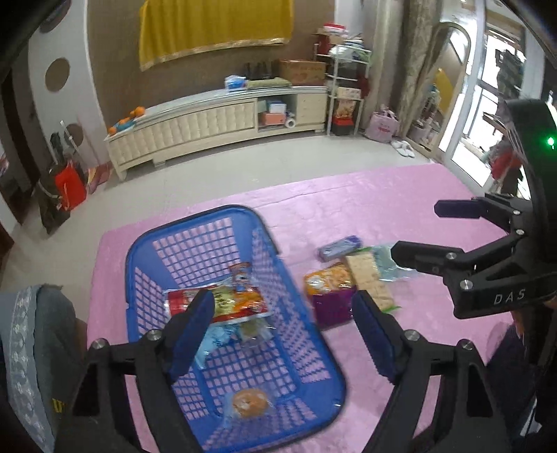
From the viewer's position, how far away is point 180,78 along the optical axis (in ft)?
3.804

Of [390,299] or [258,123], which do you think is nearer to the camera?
[390,299]

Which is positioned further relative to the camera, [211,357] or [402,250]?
[211,357]

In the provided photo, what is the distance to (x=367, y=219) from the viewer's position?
0.421m

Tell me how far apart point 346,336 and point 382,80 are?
75.13 inches

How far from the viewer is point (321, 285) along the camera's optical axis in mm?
313

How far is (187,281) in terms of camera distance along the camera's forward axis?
30.0 centimetres

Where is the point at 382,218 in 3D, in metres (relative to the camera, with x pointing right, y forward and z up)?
(0.214, 0.422, 0.032)

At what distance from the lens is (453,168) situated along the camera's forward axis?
4.667ft

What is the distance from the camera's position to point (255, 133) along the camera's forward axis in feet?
4.727

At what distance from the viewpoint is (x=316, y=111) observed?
147.2 centimetres

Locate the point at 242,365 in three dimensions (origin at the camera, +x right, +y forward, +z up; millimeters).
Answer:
(-53, 241, -173)

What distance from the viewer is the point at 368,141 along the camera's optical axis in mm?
1617

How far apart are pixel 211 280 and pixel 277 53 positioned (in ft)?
5.856

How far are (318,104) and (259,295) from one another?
5.263ft

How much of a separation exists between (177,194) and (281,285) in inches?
44.28

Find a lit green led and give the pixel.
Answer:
(550,141)

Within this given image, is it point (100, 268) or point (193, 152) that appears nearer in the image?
point (100, 268)
